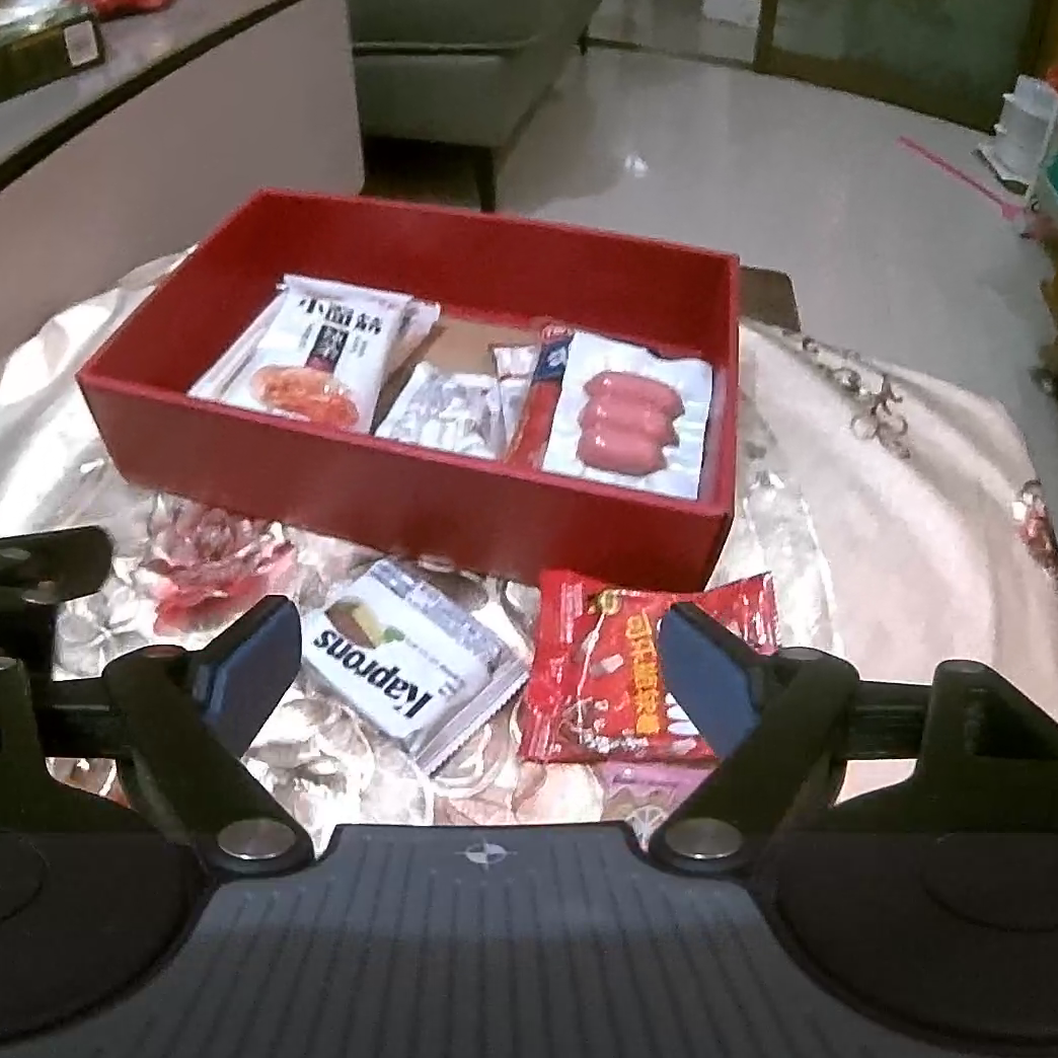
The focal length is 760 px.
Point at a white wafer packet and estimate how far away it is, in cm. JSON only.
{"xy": [412, 667], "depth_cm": 27.2}
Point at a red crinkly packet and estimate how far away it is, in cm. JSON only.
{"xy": [633, 667], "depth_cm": 27.3}
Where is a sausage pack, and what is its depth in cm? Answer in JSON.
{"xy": [628, 421], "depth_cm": 32.8}
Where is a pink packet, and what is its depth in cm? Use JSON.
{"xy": [637, 784], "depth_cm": 25.3}
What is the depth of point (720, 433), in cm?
29.3
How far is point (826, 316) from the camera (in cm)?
91.3
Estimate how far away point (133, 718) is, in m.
0.076
